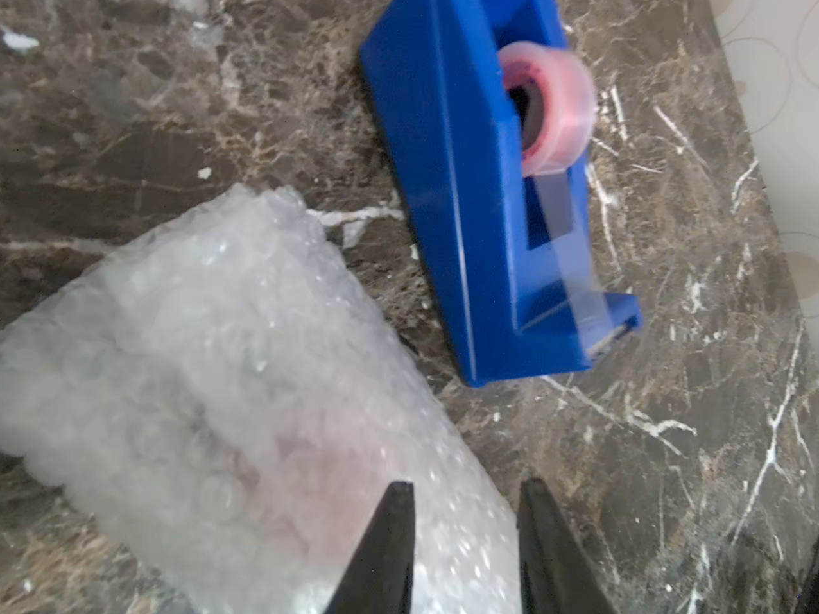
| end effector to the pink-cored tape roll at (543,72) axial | 10 cm |
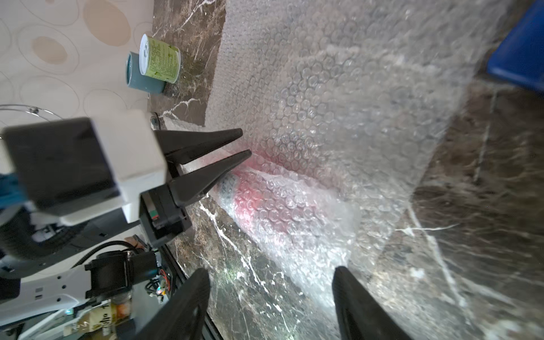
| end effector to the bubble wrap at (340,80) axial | 12 cm |
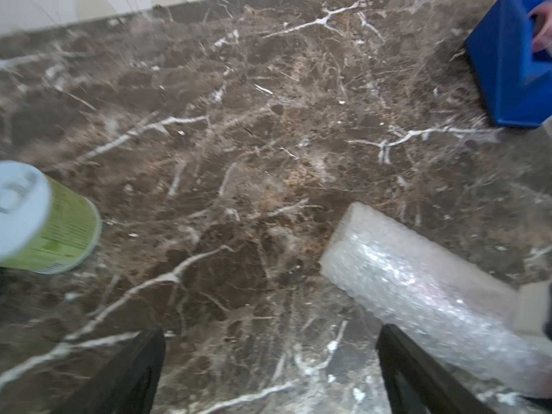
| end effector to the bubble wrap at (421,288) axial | 7 cm |
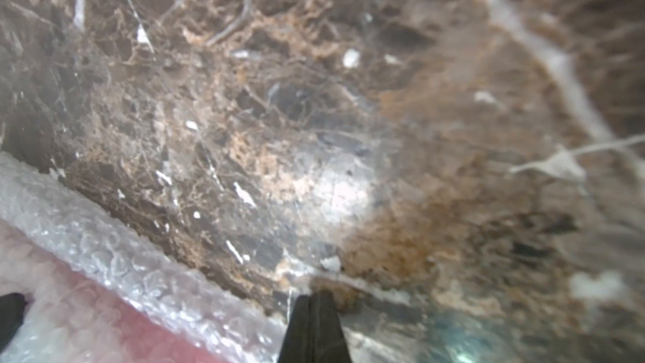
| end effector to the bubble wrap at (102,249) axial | 4 cm |
